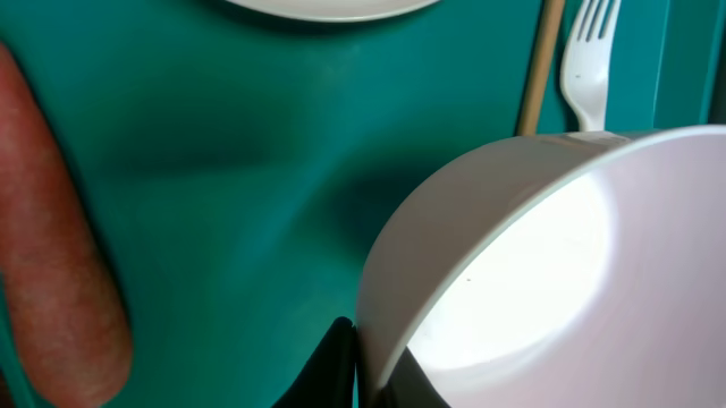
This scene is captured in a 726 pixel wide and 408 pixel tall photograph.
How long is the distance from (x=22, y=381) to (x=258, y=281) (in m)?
0.085

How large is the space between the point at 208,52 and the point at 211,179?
45 mm

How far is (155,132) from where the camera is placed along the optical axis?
0.130m

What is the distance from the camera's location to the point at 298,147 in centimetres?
14.3

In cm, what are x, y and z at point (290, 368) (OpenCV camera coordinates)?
(-3.3, 7.4, 16.6)

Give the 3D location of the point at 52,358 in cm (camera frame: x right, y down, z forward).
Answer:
(-9.8, 4.8, 11.5)

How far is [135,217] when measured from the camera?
0.443ft

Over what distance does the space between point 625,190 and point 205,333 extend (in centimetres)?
16.2

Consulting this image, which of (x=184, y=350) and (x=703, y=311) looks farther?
(x=184, y=350)

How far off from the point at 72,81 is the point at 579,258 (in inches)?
7.12

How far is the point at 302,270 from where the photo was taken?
0.156 m

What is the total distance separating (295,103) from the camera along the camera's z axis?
0.139m

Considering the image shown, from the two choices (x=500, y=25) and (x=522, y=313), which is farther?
(x=500, y=25)

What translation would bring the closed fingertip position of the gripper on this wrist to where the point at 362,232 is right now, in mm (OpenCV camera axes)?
(0, -22, 63)

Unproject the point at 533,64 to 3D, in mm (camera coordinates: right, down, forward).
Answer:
(73, -61, 158)

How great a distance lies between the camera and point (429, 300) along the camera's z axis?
0.212 feet

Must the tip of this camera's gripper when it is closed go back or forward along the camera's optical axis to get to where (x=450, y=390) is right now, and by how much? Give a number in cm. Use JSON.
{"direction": "forward", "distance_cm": 3.0}

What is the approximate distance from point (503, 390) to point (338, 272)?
77 millimetres

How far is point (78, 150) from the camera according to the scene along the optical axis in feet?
0.412

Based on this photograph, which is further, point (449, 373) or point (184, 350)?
point (184, 350)

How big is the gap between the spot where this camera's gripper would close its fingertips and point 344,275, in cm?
6.6

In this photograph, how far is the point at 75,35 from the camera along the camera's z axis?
4.65 inches

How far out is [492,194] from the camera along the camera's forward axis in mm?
73

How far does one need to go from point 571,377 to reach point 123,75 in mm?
189

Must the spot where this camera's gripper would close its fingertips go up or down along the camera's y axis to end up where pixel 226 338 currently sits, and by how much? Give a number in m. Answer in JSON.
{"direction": "down", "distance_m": 0.023}
